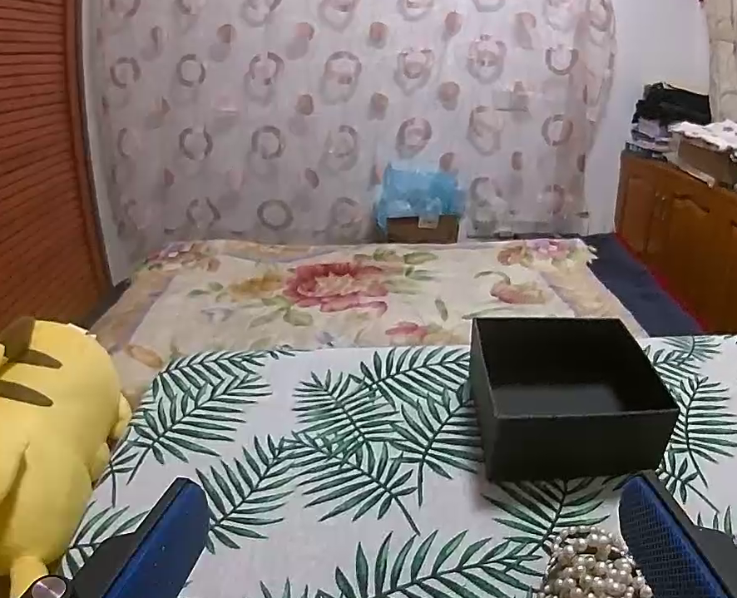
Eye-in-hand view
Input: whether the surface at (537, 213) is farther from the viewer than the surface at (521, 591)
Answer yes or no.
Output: Yes
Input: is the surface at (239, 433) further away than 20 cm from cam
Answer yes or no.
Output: Yes
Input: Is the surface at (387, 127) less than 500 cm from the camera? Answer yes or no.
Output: Yes
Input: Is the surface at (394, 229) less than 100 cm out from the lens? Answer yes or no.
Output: No
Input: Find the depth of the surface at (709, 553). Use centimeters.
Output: Around 6.6 cm
